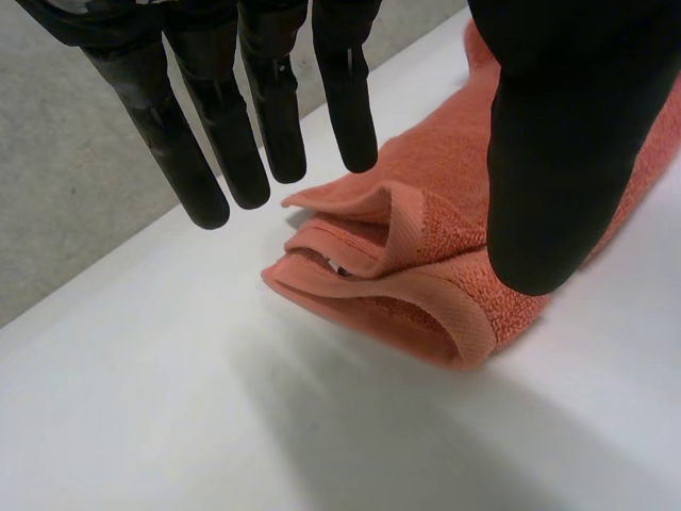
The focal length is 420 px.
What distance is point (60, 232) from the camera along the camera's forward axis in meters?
0.604

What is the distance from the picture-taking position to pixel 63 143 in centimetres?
57.9

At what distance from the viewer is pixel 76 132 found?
1.915ft

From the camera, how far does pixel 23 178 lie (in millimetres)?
567

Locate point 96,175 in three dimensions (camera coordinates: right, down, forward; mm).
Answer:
(-360, -123, 608)

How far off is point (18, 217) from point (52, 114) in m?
0.150

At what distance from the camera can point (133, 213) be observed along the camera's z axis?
0.645m

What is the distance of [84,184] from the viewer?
1.981 feet

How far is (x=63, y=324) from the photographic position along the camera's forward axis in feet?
1.594

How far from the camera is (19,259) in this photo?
1.924 feet

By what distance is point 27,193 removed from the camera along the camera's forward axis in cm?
57.2

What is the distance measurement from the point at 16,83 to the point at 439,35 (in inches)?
27.11

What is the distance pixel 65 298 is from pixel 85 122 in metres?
0.248

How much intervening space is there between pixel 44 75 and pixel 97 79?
0.061 m

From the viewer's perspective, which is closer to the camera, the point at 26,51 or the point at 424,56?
the point at 26,51

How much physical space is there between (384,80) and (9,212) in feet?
1.968

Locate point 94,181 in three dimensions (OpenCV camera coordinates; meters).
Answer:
(-0.363, -0.114, 0.609)

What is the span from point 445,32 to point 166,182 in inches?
22.80

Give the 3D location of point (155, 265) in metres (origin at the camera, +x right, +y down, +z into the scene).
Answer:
(-0.224, 0.008, 0.503)
